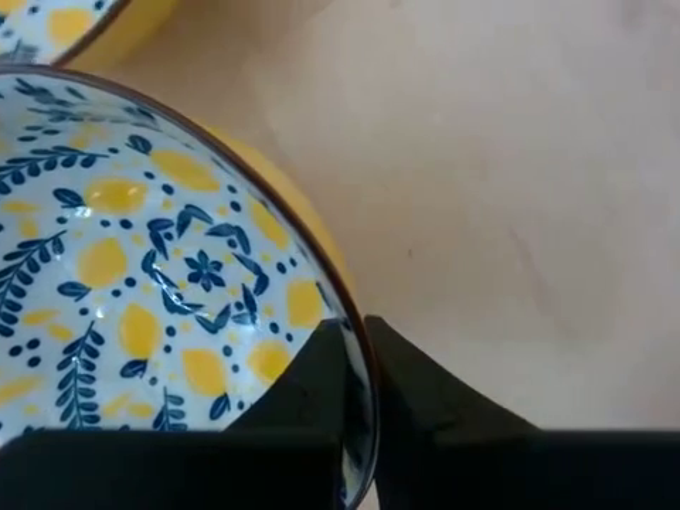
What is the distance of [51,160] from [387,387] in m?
0.114

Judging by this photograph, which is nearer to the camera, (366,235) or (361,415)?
(361,415)

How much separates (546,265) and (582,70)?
0.055 meters

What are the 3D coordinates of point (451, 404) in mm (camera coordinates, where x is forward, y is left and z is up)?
(65, -15, -21)

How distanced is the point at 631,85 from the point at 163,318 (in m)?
0.154

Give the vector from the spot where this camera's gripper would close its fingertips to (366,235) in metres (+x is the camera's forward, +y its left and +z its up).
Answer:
(0.032, -0.007, 0.025)

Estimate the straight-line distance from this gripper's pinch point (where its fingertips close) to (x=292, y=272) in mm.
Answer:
29

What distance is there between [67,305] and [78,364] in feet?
0.066

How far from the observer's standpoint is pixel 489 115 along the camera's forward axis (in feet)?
0.435

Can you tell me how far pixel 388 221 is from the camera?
0.458 ft

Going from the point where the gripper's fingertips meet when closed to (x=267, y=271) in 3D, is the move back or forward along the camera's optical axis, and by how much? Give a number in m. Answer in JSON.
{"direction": "forward", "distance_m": 0.025}

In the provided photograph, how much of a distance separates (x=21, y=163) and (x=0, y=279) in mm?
39

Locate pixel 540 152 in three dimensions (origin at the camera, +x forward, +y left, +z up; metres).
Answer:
(0.132, -0.056, 0.029)

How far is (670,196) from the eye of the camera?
0.433ft

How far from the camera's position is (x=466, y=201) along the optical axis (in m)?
0.136

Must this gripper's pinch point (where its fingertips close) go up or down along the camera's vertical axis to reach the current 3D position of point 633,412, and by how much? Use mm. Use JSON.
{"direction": "down", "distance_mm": 28}

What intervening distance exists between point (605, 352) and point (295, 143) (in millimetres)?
111

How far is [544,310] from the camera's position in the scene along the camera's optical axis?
0.139 m

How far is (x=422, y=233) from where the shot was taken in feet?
0.456

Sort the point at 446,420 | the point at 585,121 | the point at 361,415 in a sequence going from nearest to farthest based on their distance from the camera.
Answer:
the point at 446,420 < the point at 361,415 < the point at 585,121

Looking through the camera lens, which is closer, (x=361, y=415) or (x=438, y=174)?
(x=361, y=415)

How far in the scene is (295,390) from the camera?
6.8 centimetres

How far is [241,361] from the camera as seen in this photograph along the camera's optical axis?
14.3 centimetres

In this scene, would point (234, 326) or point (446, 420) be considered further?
point (234, 326)

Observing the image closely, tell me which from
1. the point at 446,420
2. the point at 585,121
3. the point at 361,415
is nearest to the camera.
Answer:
the point at 446,420

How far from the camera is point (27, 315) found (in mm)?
138

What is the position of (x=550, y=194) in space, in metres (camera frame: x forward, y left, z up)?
(0.133, -0.059, 0.017)
